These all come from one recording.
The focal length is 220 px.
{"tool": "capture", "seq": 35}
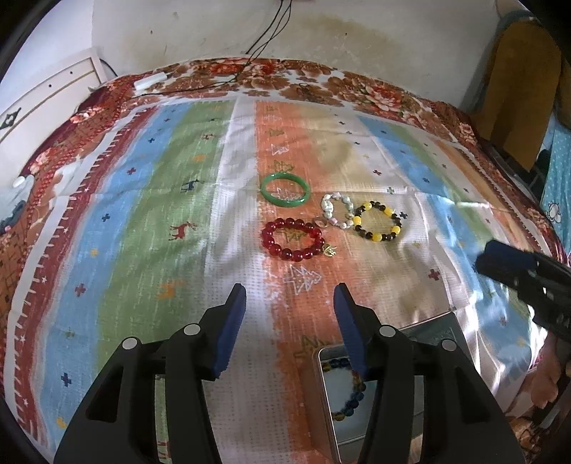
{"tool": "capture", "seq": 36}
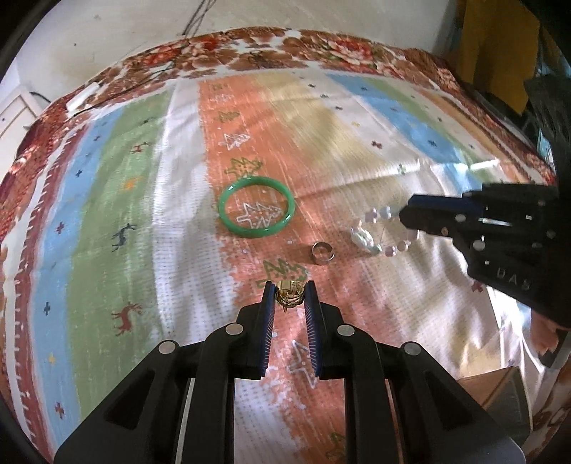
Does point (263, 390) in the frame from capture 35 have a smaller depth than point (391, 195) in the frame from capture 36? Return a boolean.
True
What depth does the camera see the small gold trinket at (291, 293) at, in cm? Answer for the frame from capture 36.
12.1
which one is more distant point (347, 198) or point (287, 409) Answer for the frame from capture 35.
point (347, 198)
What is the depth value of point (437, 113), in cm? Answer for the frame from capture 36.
43.8
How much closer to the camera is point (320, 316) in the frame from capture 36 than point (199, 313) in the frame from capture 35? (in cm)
10.1
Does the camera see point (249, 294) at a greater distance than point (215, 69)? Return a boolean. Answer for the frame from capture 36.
False
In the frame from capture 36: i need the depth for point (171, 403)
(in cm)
4.5
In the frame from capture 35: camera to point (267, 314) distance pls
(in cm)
20.5
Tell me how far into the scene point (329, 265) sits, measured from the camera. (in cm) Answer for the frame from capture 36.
18.4
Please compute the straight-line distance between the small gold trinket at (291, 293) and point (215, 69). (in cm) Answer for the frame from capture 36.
61.9
